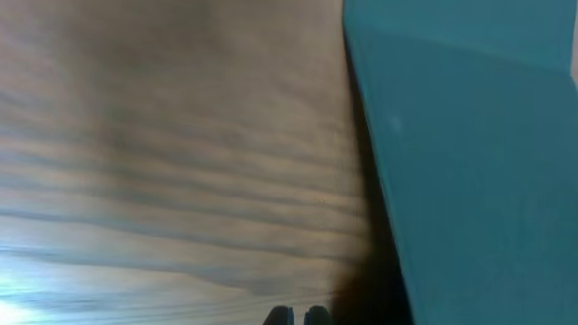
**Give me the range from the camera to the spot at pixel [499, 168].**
I'd estimate 0.219 meters.

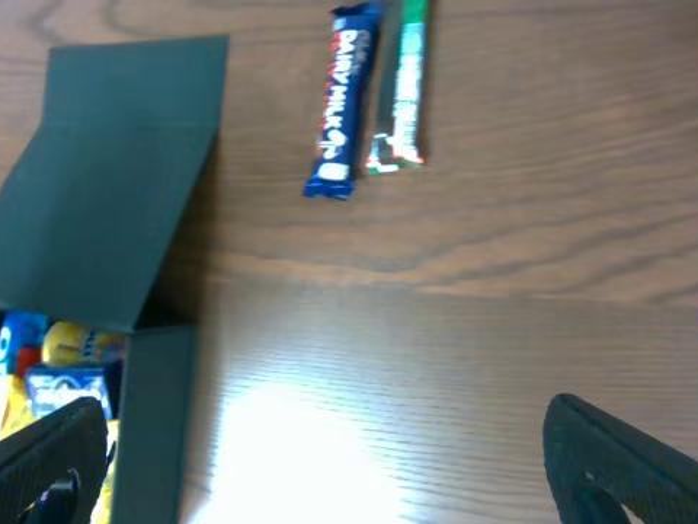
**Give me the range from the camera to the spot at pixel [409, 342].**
I'd estimate 0.343 meters.

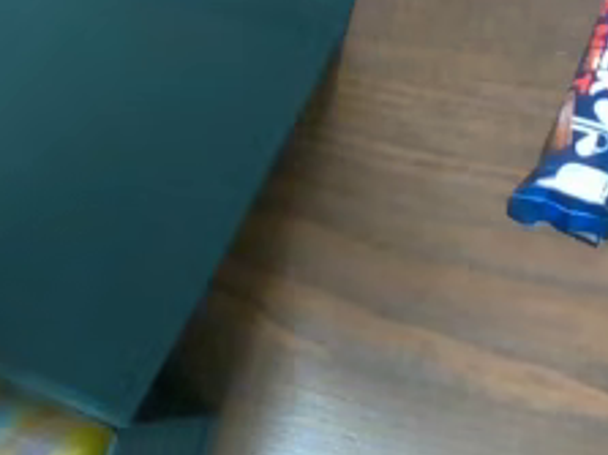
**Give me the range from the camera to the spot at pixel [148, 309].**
I'd estimate 0.308 meters.

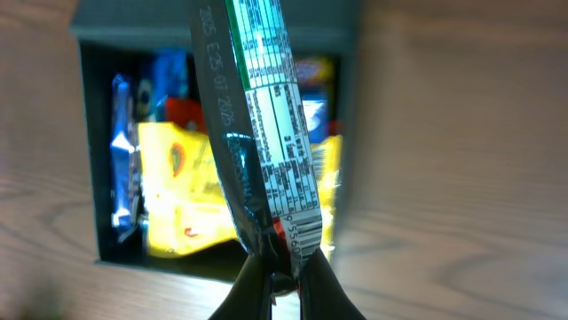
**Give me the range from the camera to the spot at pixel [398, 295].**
I'd estimate 0.284 meters.

